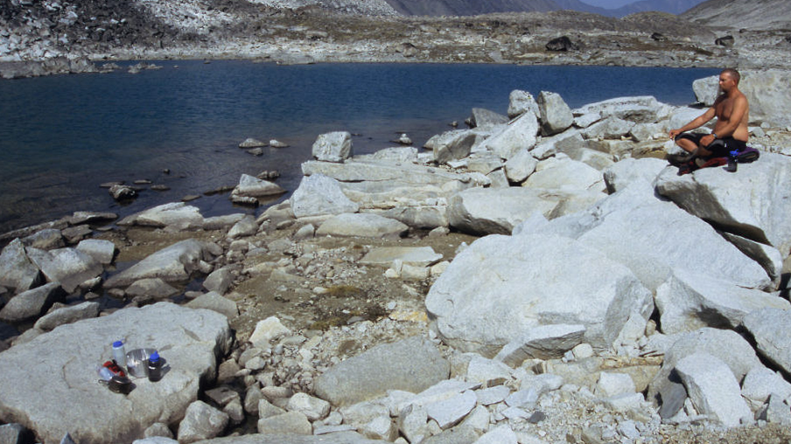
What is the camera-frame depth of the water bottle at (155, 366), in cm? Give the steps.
Edge pixels: (155, 350), (155, 381)
Actual size across the line of sight ≈ 34.9 cm
Size in the image = 381 - 350 = 31 px
Focal length ≈ 540 px
Distance from the camera = focal length × actual size / size in the image = 540 × 34.9 / 31 = 607.9 cm
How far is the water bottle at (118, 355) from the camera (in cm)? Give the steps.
Edge pixels: (120, 339), (123, 369)
Actual size across the line of sight ≈ 33.2 cm
Size in the image = √((123 - 120)² + (369 - 339)²) = 30 px
Distance from the camera = focal length × actual size / size in the image = 540 × 33.2 / 30 = 597.6 cm
